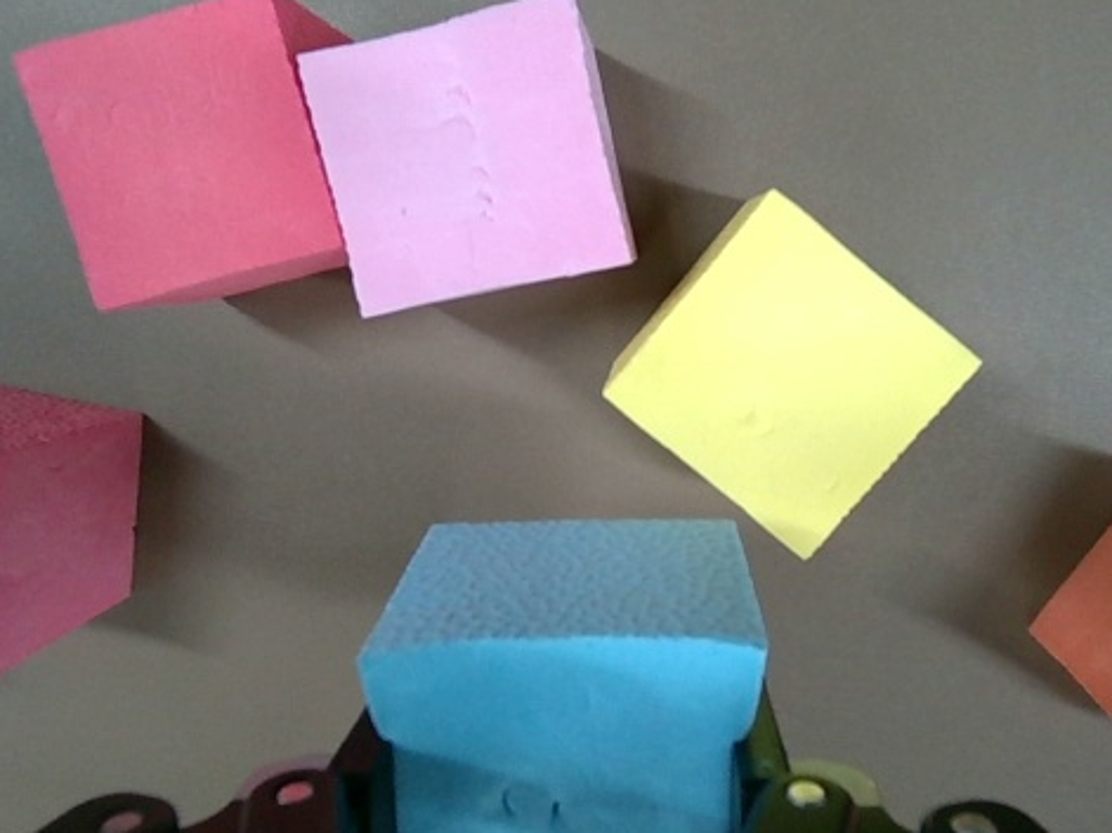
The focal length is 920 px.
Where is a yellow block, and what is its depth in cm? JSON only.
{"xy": [789, 374], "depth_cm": 20.5}
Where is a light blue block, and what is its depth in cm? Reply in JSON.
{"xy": [563, 673], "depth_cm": 12.6}
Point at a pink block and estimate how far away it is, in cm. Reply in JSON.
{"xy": [1, 487], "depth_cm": 22.1}
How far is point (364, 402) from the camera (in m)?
0.273
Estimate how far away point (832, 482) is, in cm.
20.9
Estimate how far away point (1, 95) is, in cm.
26.3
